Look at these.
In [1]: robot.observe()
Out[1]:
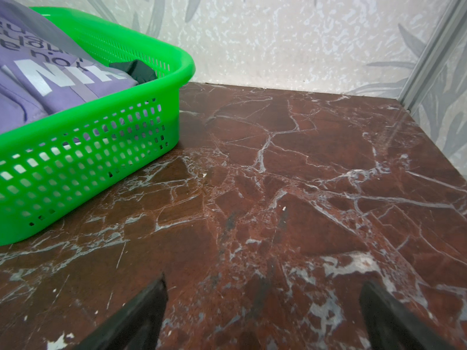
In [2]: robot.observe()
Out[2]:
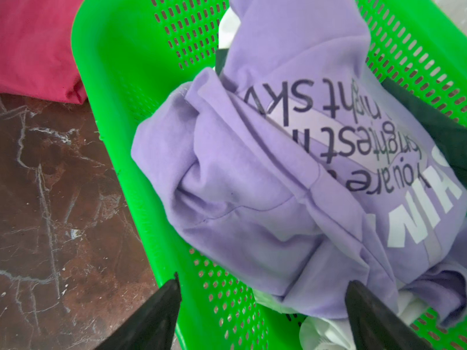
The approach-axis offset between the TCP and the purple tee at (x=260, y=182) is 1 in.
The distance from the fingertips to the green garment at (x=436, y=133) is 8 in.
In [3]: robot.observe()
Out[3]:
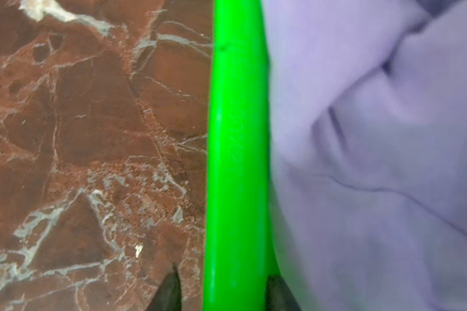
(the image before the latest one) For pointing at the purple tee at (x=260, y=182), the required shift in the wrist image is up.
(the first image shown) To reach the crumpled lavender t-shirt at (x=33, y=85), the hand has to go left.
